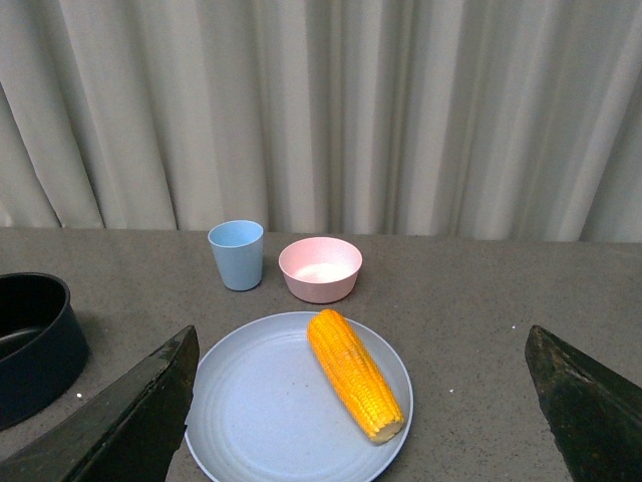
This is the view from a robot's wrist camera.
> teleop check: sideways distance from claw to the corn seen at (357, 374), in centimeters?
The lateral move that lines the hand up with the corn seen at (357, 374) is 2.6 centimeters right.
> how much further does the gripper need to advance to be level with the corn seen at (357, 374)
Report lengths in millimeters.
Only counting the approach direction, the corn seen at (357, 374) is forward of the fingertip plane by 196 millimeters.
